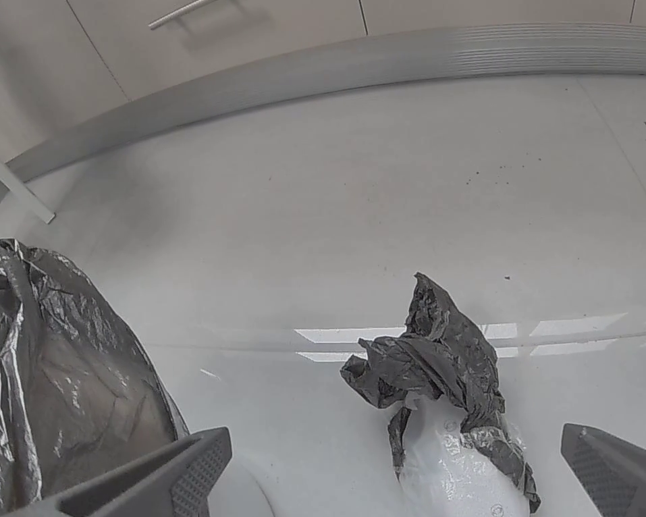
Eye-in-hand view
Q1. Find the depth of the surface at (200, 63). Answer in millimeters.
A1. 524 millimeters

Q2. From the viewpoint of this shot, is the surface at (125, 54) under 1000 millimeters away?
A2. Yep

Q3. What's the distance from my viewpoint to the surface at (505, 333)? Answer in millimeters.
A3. 270 millimeters

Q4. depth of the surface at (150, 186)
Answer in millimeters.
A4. 605 millimeters

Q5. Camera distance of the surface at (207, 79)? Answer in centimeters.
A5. 59.3 centimeters

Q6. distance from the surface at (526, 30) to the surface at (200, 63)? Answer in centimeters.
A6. 51.4 centimeters

